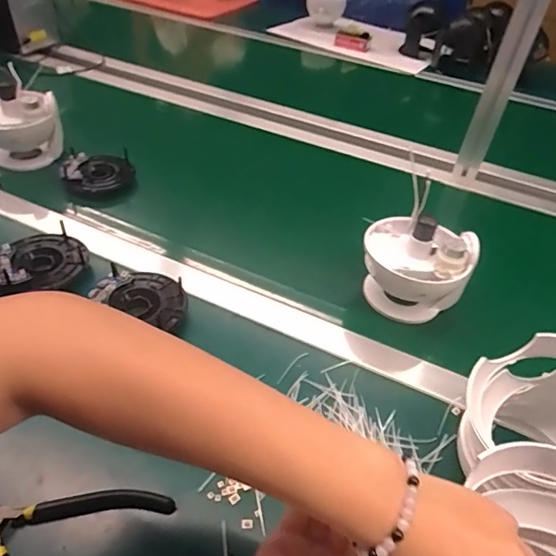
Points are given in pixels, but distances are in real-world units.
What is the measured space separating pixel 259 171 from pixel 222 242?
0.682 ft

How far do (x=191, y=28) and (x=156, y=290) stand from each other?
5.093ft

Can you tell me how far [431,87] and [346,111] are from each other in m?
0.349

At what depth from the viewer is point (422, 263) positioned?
508 millimetres

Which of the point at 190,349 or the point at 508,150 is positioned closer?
the point at 190,349

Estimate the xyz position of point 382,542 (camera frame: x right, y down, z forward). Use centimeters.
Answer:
(5.1, 12.8, 22.3)

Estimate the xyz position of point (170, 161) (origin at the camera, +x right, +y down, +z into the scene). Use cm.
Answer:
(-23.1, -24.9, 98.7)

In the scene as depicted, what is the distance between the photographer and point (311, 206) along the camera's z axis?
989 millimetres

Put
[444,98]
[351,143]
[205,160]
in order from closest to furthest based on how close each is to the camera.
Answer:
1. [351,143]
2. [205,160]
3. [444,98]

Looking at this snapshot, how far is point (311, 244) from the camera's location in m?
1.023

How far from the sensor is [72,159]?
66.7cm

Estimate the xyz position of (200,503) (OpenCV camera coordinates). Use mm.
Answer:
(-62, 180, 367)

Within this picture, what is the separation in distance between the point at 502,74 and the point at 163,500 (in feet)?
2.435

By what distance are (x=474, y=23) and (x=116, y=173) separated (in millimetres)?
1219

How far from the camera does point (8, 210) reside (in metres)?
0.632

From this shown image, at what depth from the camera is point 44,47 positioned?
41.89 inches

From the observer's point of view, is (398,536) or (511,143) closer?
(398,536)

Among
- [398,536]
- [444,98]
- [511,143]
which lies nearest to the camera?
[398,536]

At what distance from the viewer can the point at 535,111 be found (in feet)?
3.631

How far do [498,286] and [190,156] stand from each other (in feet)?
2.318

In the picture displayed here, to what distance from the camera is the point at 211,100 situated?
943 millimetres

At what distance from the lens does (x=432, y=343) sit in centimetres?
100.0

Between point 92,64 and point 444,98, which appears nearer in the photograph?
point 92,64
